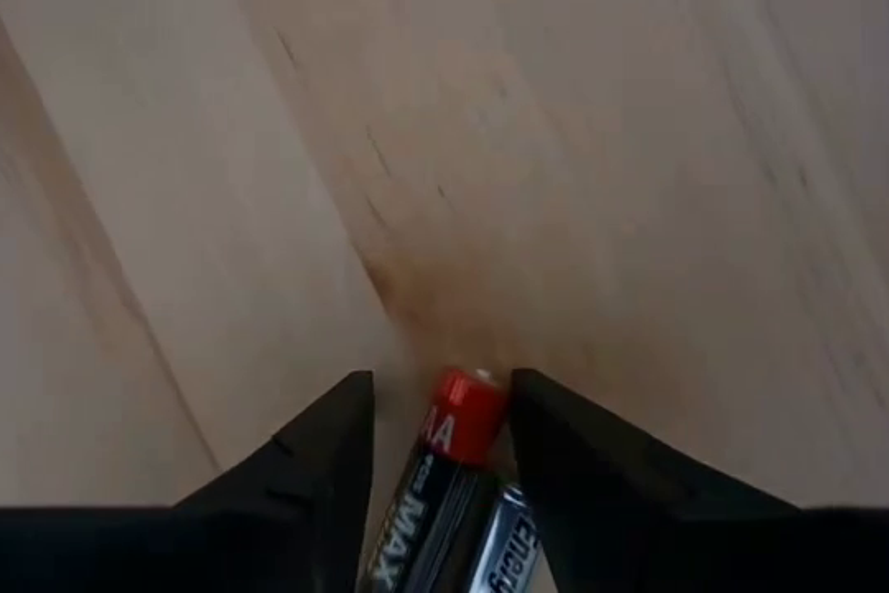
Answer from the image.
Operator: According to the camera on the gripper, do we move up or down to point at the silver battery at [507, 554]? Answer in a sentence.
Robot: In the camera picture, the jaws need to travel toward the silver battery at [507, 554] by going down.
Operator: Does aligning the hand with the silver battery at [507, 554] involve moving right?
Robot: Yes.
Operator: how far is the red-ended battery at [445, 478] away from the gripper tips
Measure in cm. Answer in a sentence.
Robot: The red-ended battery at [445, 478] sits 2.0 cm from the gripper's fingertips.
